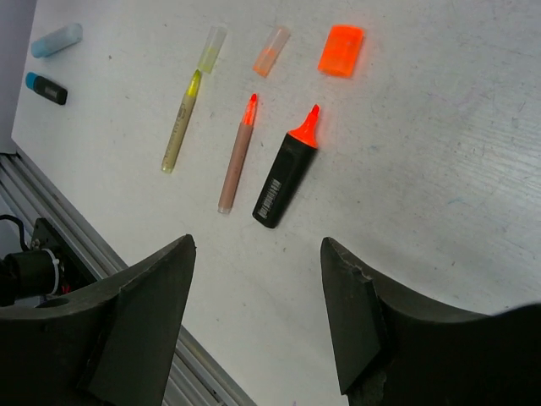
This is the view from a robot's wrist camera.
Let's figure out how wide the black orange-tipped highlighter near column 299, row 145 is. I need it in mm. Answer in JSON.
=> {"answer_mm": 25}
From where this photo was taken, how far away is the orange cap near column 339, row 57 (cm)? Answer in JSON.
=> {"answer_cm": 22.9}
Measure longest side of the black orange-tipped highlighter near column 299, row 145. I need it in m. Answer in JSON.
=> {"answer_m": 0.099}
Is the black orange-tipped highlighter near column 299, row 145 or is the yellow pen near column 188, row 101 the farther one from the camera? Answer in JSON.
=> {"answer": "yellow pen"}
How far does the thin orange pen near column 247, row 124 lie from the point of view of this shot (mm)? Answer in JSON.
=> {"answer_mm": 280}
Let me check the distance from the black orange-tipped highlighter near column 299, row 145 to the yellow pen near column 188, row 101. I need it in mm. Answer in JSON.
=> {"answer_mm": 140}
